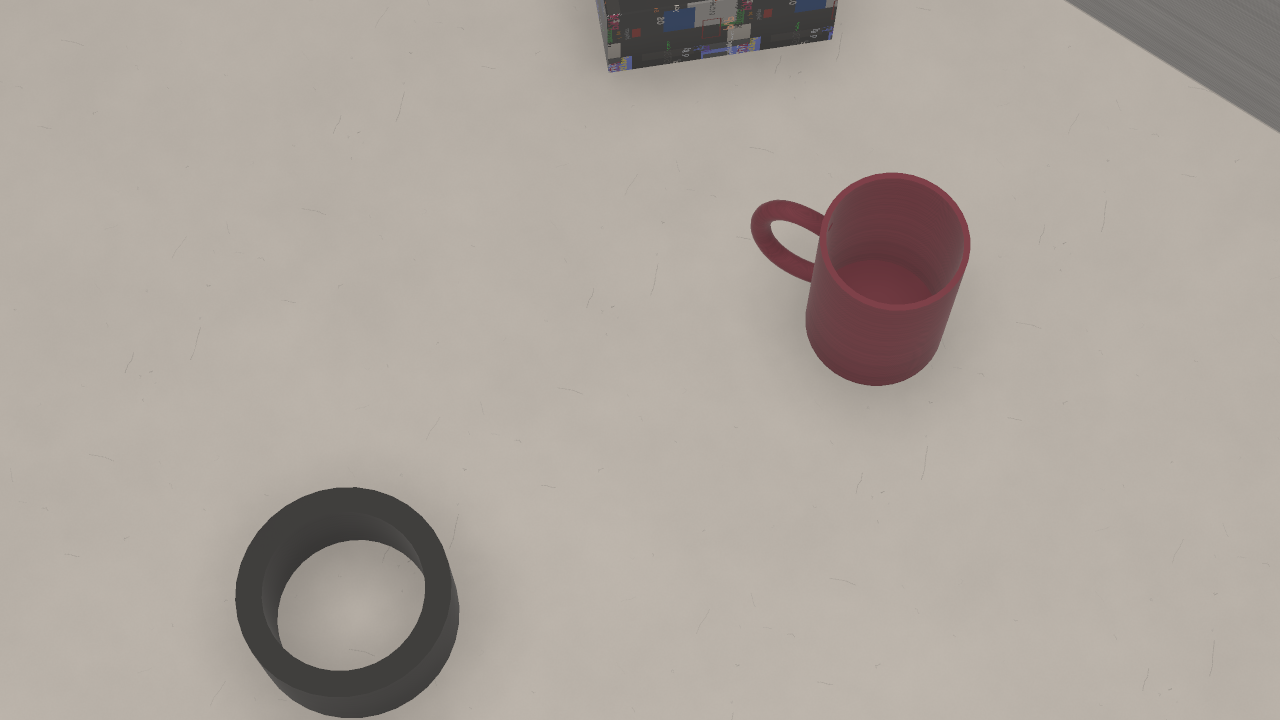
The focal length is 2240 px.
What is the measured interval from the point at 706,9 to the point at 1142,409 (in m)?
0.299

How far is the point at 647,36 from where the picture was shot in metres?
1.159

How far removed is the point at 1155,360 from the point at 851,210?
183 mm

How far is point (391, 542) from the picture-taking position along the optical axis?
1.089 m

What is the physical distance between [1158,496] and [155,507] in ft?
1.625

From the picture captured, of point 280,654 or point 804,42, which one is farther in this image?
point 804,42

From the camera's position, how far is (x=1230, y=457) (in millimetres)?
1114

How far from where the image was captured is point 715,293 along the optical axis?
1.145 meters

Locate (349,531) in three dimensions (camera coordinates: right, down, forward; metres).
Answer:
(-0.141, 0.083, 1.085)

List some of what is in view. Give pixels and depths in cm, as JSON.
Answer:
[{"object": "mug", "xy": [882, 262], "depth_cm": 114.7}]

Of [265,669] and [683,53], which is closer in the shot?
[265,669]

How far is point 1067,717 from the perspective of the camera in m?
1.069

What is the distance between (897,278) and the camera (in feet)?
3.753

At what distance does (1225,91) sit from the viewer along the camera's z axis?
65.60 inches

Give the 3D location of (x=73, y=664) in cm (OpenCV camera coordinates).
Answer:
(-27.3, 14.7, 107.9)

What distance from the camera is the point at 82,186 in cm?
116.7

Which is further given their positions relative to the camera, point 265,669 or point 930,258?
point 930,258

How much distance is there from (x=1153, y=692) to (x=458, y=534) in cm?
34.4
